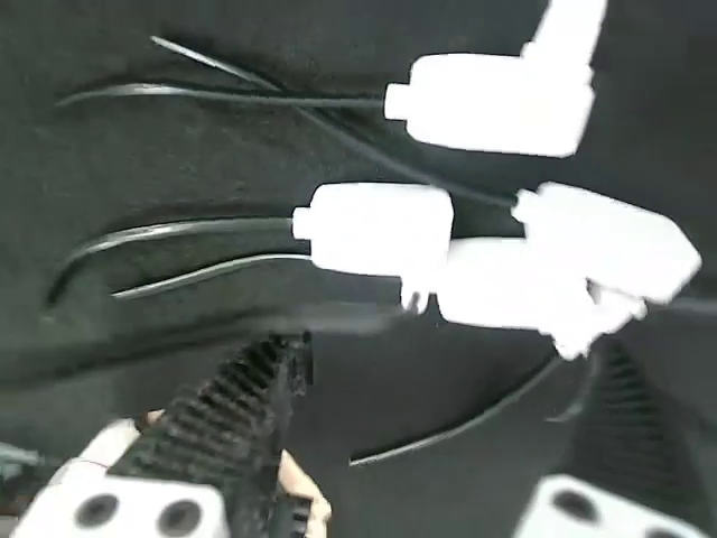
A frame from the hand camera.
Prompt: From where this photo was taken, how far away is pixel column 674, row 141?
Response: 182 millimeters

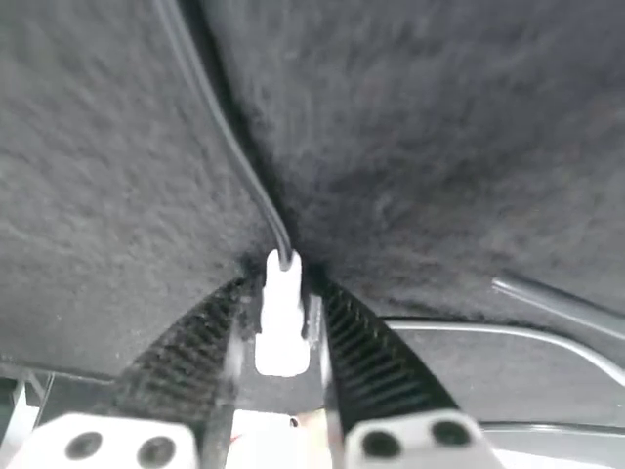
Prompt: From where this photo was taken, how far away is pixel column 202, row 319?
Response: 106 millimeters

